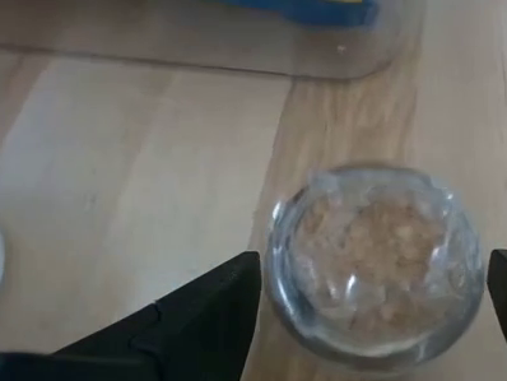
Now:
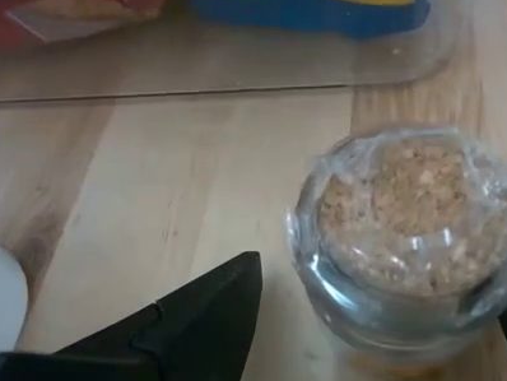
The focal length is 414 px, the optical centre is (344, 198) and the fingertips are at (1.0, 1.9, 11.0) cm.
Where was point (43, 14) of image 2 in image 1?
out of view
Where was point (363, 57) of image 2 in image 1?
[307, 49]
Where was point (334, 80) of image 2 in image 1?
[275, 68]
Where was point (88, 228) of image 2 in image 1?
[8, 182]
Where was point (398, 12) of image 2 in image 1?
[345, 9]
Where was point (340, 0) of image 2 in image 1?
out of view
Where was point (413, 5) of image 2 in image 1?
[361, 5]
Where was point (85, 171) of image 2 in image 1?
[12, 123]
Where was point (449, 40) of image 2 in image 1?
[393, 43]
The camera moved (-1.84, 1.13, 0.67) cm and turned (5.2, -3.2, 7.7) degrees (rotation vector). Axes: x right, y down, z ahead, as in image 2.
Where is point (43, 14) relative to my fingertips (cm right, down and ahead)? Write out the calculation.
In image 1: out of view, so can't triangulate
Depth by eye ≈ 14.2 cm
Right of the camera = (x − centre x) × depth / focal length = (43 − 344) × 14.2 / 414 = -10.3 cm
Down from the camera = (y − centre y) × depth / focal length = (14 − 198) × 14.2 / 414 = -6.3 cm
From the fingertips = (right, down, depth) − fingertips = (-10.3, -6.3, 14.2) − (1.0, 1.9, 11.0) = (-11.3, -8.2, 3.2) cm
Would closing now pinch that exact spot? no
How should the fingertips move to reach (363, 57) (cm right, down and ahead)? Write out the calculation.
In image 1: (307, 49)
Lens distortion: small
Without the rotation = (307, 49) rotated by (-5.2, 3.2, -7.7) degrees = (314, 95)
Disparity in x = 314 − 363 = -49 px
Pixels from centre = 314 − 344 = -30 px
Depth = (focal length × move right − pixels from centre × move ahead) / disparity = (414 × (-1.84) − (-30) × 0.67) / (-49) = (-761.76 − (-20.1)) / (-49) = -741.66 / (-49) = 15.1 cm
Right of the camera = (x − centre x) × depth / focal length = (363 − 344) × 15.1 / 414 = 0.7 cm
Down from the camera = (y − centre y) × depth / focal length = (57 − 198) × 15.1 / 414 = -5.1 cm
From the fingertips = (right, down, depth) − fingertips = (0.7, -5.1, 15.1) − (1.0, 1.9, 11.0) = (-0.3, -7.0, 4.1) cm
Would closing now pinch that exact spot? no
